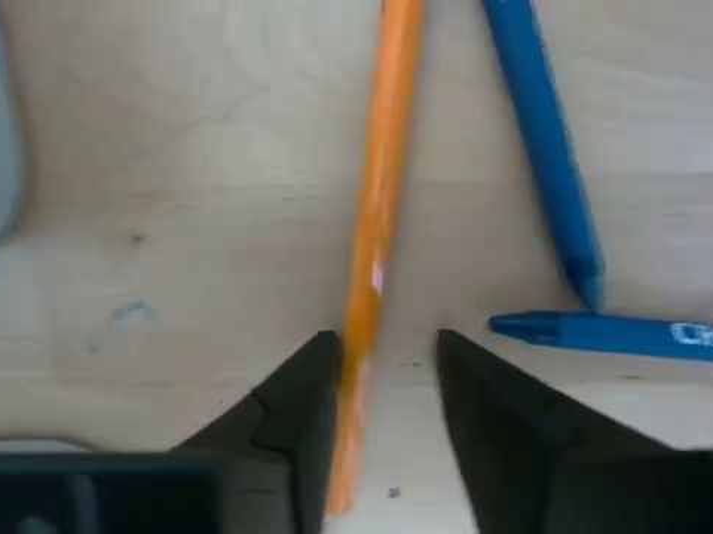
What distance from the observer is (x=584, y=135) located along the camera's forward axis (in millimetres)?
93

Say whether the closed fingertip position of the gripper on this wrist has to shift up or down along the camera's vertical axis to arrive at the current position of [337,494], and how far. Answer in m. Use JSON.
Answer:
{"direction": "down", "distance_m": 0.035}

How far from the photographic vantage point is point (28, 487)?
0.113 ft

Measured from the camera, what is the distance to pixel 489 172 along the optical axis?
0.096 m

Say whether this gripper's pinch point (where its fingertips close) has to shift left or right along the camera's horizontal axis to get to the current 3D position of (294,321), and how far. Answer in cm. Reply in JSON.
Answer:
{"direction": "left", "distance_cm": 2.1}

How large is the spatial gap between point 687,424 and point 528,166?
7.1 centimetres

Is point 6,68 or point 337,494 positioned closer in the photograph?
point 6,68

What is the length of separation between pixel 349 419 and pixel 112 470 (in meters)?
0.079

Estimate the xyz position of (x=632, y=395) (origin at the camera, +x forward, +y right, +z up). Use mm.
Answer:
(108, 62, -29)

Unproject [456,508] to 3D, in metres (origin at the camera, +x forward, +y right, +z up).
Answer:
(0.118, 0.025, -0.060)

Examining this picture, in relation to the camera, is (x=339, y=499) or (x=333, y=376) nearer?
(x=333, y=376)

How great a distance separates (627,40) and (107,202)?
10.7 cm

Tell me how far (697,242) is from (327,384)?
8.0 cm

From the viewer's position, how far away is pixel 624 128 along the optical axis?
93 millimetres

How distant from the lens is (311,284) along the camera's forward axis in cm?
10.4

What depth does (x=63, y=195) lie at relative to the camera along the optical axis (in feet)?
0.331

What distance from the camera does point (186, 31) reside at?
91 mm

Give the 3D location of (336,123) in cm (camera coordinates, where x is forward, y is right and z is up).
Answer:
(9.5, -0.4, 2.8)

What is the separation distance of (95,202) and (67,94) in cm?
2.2

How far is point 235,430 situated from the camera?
0.062m

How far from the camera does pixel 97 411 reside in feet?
0.379

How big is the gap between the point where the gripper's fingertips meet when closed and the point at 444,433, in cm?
2.3

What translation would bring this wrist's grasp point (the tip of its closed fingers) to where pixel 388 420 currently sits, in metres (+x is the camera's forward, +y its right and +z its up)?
(0.003, 0.000, -0.016)
